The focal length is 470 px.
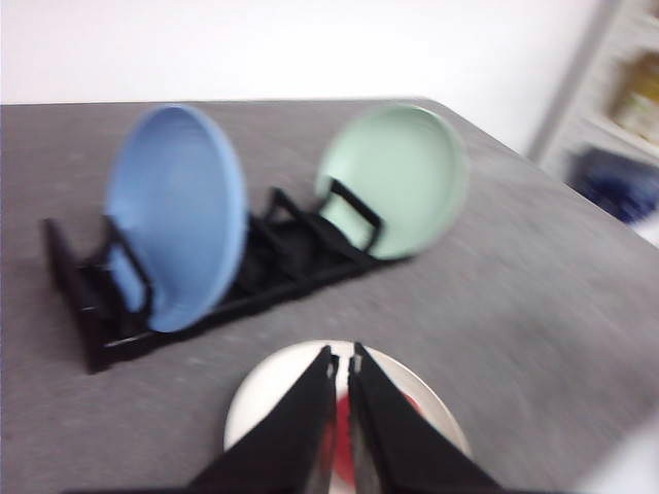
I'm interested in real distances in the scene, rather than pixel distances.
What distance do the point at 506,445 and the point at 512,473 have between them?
28 millimetres

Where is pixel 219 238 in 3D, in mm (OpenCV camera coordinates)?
(-105, -7, 398)

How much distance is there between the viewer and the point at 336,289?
555mm

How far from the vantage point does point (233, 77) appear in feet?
2.82

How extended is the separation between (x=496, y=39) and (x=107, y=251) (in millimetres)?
1125

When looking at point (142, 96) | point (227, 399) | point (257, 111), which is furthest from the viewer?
point (257, 111)

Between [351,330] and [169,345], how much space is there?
0.611 feet

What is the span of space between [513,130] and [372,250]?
1.16 metres

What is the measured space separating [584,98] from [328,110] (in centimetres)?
100.5

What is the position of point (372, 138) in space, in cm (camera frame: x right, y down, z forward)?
(4.0, -14.8, 64.0)

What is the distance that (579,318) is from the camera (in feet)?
2.09

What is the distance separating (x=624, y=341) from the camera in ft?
2.05

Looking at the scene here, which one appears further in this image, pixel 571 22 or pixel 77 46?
pixel 571 22

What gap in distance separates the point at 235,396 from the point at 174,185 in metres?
0.21

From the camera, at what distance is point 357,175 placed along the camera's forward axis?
0.64 meters

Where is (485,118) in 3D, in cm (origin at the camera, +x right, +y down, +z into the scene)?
(42.7, -38.0, 140.2)

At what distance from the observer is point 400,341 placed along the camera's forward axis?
20.36 inches

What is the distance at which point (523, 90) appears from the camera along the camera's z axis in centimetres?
142.4

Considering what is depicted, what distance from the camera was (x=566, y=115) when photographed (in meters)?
1.57

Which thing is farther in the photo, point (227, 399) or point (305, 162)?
point (305, 162)

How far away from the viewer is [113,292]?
42.8 cm

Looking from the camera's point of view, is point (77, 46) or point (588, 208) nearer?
point (77, 46)

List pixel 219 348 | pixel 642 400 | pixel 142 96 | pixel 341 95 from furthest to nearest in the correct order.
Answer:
pixel 341 95, pixel 142 96, pixel 642 400, pixel 219 348
